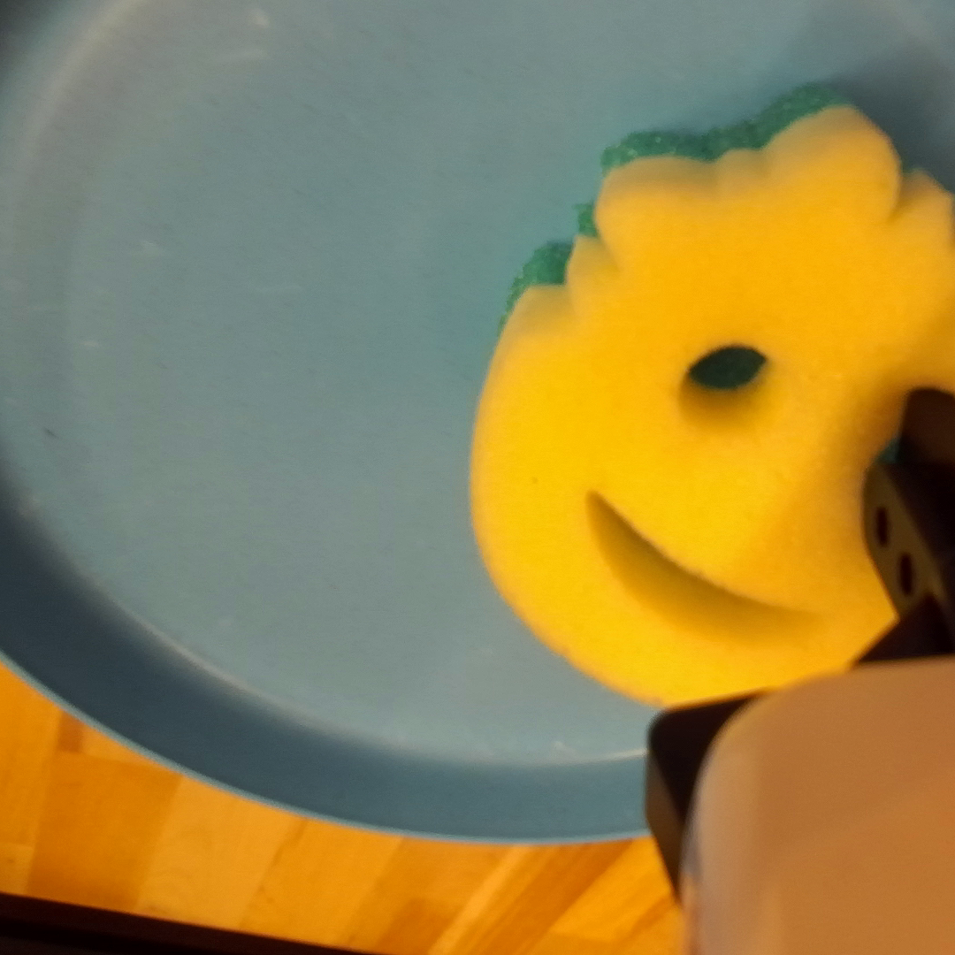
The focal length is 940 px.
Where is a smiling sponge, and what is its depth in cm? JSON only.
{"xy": [775, 286], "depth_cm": 13.8}
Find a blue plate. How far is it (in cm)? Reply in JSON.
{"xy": [173, 217], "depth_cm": 16.5}
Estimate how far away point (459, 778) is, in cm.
26.2
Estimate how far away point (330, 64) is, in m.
0.150
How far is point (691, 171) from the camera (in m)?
0.134
